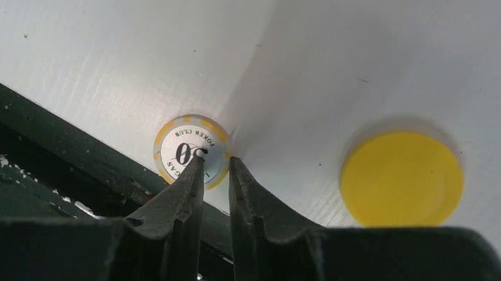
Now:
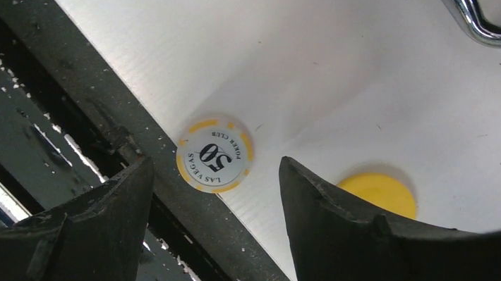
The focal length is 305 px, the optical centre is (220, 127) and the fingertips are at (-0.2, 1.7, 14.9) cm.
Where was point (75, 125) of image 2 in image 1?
[86, 189]
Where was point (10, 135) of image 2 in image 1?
[38, 217]
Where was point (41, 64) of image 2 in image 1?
[44, 147]
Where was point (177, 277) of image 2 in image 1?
out of view
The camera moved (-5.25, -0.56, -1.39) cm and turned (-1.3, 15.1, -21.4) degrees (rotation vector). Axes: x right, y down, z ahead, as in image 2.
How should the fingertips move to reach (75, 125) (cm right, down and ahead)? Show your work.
In image 1: (86, 189)
Lens distortion: small
Corrected for the turn = (86, 189) rotated by (1.3, -15.1, 21.4) degrees = (-39, 113)
Shift in x = -39 - 75 = -114 px
Pixels from centre = -39 - 220 = -259 px
Depth = (focal length * move right - pixels from centre * move ahead) / shift = (305 * (-5.25) - (-259) * (-1.39)) / (-114) = (-1601.25 - 360.01) / (-114) = -1961.26 / (-114) = 17.2 cm
Right of the camera = (x - centre x) * depth / focal length = (75 - 220) * 17.2 / 305 = -8.2 cm
Down from the camera = (y - centre y) * depth / focal length = (125 - 127) * 17.2 / 305 = -0.1 cm
From the fingertips = (right, down, depth) - fingertips = (-8.2, -0.1, 17.2) - (-0.2, 1.7, 14.9) = (-8.0, -1.8, 2.3) cm
Between the fingers? no
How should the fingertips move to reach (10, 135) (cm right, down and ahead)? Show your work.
In image 1: (38, 217)
Lens distortion: small
Corrected for the turn = (38, 217) rotated by (1.3, -15.1, 21.4) degrees = (-119, 124)
Shift in x = -119 - 10 = -129 px
Pixels from centre = -119 - 220 = -339 px
Depth = (focal length * move right - pixels from centre * move ahead) / shift = (305 * (-5.25) - (-339) * (-1.39)) / (-129) = (-1601.25 - 471.21) / (-129) = -2072.46 / (-129) = 16.1 cm
Right of the camera = (x - centre x) * depth / focal length = (10 - 220) * 16.1 / 305 = -11.1 cm
Down from the camera = (y - centre y) * depth / focal length = (135 - 127) * 16.1 / 305 = 0.4 cm
From the fingertips = (right, down, depth) - fingertips = (-11.1, 0.4, 16.1) - (-0.2, 1.7, 14.9) = (-10.9, -1.3, 1.2) cm
Between the fingers? no
